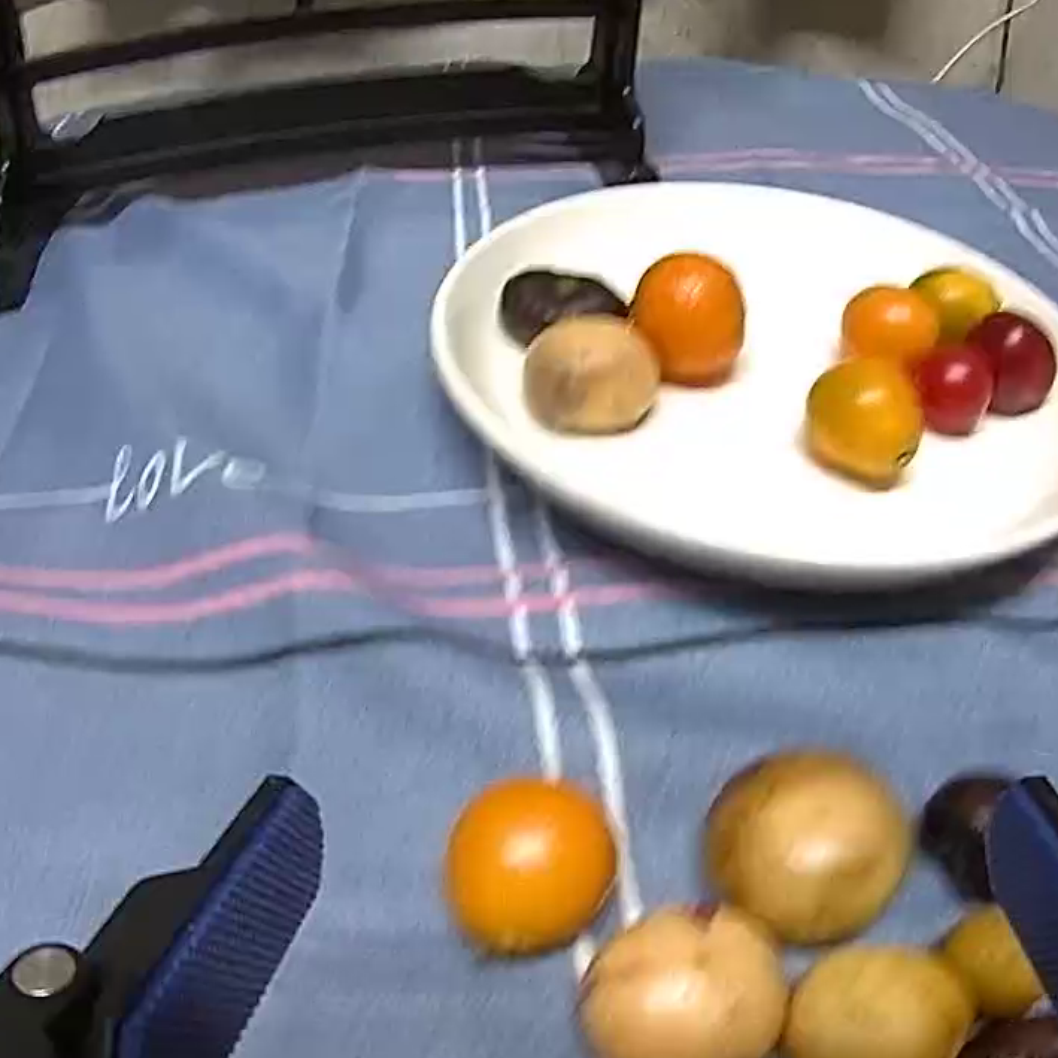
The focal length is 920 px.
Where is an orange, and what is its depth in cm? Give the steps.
Pixel: (533, 866)
Opposite edges: (443, 867), (617, 867)
Size in pixels = 617 - 443 = 174 px
Physical size ≈ 3.6 cm
Depth = focal length * physical size / size in pixels = 920 * 3.6 / 174 = 19.0 cm
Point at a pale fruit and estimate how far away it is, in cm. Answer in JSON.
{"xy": [685, 997], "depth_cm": 15.6}
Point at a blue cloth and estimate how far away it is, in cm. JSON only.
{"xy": [55, 706], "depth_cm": 21.0}
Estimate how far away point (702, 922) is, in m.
0.168
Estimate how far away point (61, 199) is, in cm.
41.7
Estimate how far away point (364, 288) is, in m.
0.373
